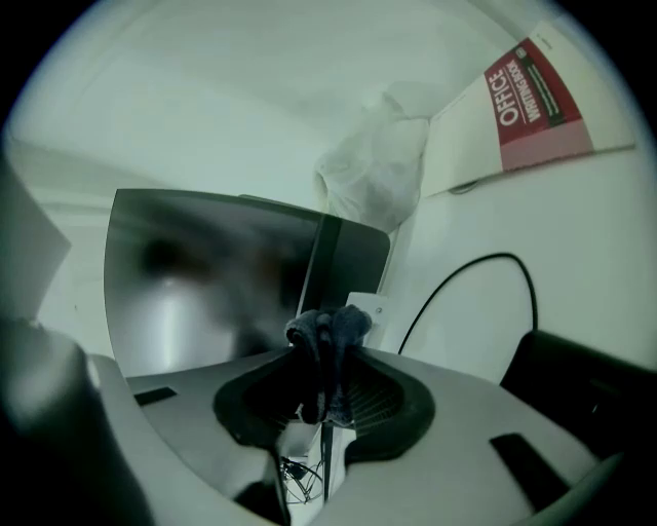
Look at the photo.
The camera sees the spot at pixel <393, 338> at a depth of 18 cm.
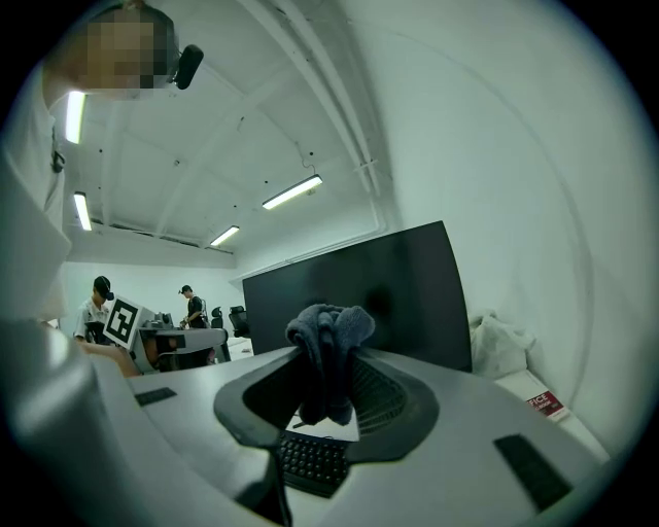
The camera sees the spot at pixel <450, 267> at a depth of 28 cm.
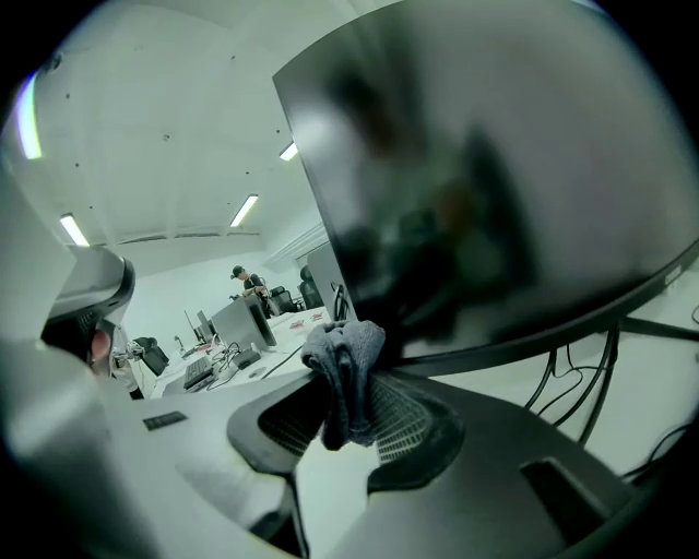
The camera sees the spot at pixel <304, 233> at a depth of 367 cm.
